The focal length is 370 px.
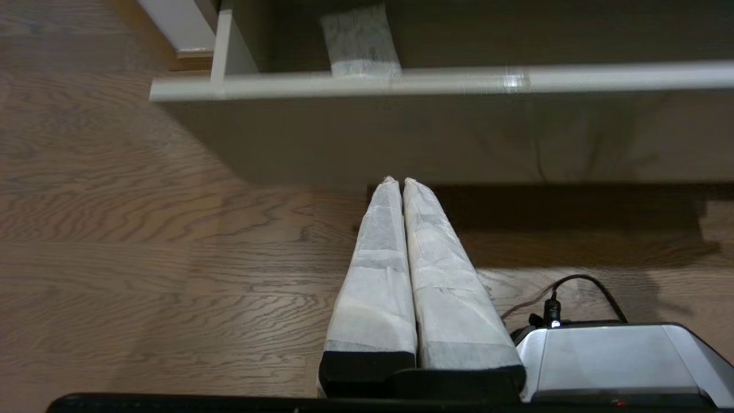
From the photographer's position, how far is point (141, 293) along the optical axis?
0.907m

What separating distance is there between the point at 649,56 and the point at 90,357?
48.71 inches

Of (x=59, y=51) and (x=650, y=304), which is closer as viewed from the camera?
(x=650, y=304)

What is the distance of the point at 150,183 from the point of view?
0.986m

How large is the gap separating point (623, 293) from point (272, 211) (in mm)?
841

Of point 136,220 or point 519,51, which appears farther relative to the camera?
point 136,220

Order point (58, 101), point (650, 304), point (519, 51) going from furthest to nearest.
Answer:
point (58, 101) > point (650, 304) > point (519, 51)

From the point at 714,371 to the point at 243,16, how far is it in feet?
2.746

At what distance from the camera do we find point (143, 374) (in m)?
0.858

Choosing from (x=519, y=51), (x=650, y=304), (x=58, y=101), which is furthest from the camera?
(x=58, y=101)

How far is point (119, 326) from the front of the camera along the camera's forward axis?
0.892 m

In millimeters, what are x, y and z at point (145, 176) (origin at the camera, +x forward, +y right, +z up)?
(993, -591, 92)

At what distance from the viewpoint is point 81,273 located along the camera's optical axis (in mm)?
936

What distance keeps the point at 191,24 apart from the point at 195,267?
633mm

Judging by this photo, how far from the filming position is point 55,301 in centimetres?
92.4

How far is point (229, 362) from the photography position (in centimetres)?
85.0

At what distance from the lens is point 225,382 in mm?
840

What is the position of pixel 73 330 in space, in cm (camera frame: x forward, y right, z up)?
(90.0, -71.4, -29.0)

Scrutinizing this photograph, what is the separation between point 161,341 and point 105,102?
2.296 feet

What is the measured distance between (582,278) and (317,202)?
0.647 meters

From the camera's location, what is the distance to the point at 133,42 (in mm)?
1127

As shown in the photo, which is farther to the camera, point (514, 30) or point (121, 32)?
point (121, 32)

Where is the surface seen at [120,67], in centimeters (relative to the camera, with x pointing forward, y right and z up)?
(110.2, -73.4, 42.3)
